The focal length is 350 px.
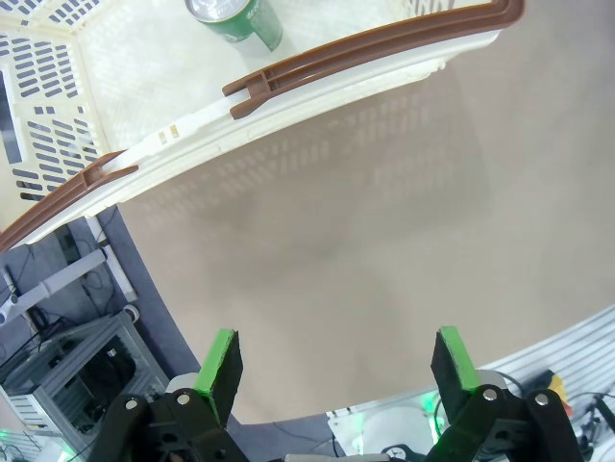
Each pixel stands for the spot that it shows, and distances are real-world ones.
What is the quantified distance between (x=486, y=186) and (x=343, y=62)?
10.51 inches

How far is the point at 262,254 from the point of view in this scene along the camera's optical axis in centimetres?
38.6

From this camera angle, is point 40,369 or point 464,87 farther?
point 40,369

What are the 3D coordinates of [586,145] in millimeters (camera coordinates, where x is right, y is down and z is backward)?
(330, -107, -304)

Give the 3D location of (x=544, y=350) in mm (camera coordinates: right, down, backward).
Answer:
(452, 216, -529)

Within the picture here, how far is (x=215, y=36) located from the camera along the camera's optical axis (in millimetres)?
319

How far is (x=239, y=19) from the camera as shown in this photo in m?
0.205

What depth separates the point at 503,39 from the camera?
0.288 m

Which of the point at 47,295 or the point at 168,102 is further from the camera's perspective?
the point at 47,295

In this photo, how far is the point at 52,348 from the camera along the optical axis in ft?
4.220

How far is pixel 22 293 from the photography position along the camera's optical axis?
5.195 ft

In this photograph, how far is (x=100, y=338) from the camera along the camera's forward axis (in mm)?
1180

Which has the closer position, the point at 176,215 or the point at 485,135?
the point at 485,135

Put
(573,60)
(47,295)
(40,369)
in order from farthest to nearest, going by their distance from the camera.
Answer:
(40,369)
(47,295)
(573,60)

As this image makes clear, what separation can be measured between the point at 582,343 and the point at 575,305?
276 mm

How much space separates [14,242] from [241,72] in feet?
0.868

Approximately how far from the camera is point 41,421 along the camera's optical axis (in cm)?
81.1

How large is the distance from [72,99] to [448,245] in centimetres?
45.7

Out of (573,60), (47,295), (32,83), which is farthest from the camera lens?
(47,295)

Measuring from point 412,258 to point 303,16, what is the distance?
28.1cm

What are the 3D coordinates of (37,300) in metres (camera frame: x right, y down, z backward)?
(-0.914, 0.216, -0.924)

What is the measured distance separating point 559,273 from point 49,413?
1333 mm

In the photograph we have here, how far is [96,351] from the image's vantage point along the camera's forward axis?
1.126 m
